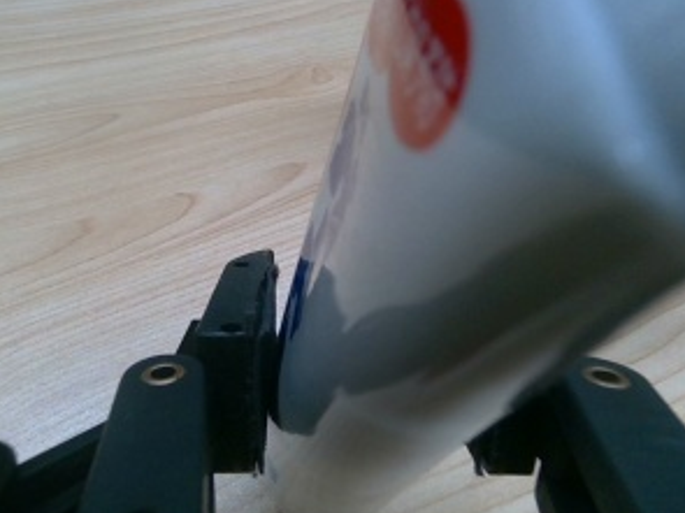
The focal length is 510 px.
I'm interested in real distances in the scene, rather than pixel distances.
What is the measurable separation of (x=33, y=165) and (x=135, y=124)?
0.158 ft

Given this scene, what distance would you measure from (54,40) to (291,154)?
151 millimetres

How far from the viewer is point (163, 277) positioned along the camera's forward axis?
183 mm

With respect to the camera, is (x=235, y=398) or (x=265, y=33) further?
(x=265, y=33)

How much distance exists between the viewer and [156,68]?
0.834ft

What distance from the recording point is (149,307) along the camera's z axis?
17.5 cm

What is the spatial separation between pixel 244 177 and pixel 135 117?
6.5 centimetres

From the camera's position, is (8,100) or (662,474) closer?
(662,474)

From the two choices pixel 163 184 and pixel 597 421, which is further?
pixel 163 184

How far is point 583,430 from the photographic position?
0.064m

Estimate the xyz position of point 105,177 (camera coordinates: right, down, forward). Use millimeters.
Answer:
(-101, -34, 207)

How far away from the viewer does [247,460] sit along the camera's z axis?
77 millimetres

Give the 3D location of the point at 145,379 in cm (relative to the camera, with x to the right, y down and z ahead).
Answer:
(-2.8, 1.7, 6.8)

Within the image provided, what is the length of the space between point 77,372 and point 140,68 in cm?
16.6

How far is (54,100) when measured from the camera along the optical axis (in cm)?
23.1

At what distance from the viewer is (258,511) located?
0.141 m

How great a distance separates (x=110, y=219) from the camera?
19.5 centimetres

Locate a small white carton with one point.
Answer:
(512, 219)
